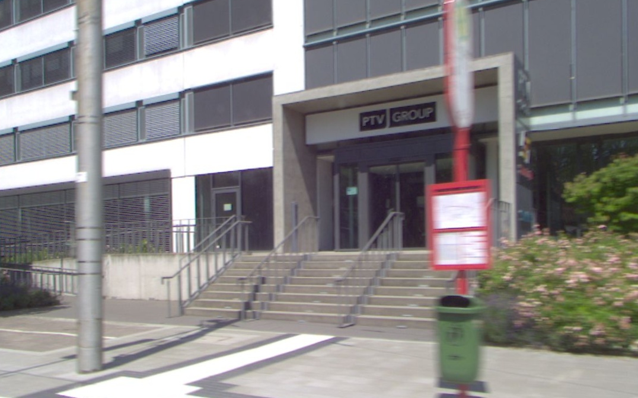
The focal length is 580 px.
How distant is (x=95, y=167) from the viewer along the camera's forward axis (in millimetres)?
7033

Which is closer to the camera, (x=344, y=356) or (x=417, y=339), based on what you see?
(x=344, y=356)

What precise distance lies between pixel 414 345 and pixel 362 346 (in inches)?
29.6

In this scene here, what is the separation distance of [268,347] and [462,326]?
431 centimetres

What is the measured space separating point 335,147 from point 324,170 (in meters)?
1.30

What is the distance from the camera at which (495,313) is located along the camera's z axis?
826 cm

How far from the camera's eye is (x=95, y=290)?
22.5 feet

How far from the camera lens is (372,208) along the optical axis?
16414 millimetres

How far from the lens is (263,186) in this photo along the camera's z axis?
83.9 feet

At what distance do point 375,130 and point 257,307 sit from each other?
650cm

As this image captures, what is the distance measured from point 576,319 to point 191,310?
7.91 m

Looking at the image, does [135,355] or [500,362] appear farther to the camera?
[135,355]

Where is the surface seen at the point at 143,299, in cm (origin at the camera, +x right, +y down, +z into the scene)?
(-514, 281, 1656)

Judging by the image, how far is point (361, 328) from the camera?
33.9ft

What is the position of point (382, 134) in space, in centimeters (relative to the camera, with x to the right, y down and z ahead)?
(172, -169, 1630)

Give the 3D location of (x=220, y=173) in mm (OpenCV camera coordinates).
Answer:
(-3521, -866, 20739)

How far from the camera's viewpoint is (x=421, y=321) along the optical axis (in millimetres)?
10025

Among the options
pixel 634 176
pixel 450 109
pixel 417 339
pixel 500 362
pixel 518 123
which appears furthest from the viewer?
pixel 518 123

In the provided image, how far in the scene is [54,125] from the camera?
25650 millimetres

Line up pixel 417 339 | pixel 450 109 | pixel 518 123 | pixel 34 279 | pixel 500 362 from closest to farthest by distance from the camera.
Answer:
pixel 450 109
pixel 500 362
pixel 417 339
pixel 518 123
pixel 34 279

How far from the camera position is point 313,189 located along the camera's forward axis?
58.5 ft

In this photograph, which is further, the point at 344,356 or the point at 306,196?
the point at 306,196

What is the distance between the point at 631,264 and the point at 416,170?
31.2 feet
